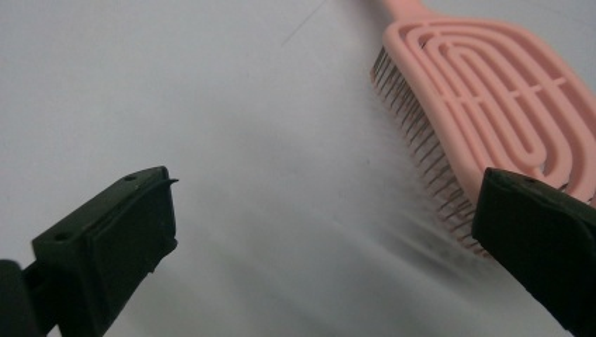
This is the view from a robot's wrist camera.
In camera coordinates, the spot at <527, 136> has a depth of 11.5 centimetres.
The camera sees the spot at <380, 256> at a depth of 12.5 centimetres.
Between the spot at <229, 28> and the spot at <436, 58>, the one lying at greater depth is the spot at <229, 28>.
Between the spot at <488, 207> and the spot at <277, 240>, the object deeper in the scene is the spot at <277, 240>.
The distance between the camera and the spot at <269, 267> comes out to 12.0 centimetres.
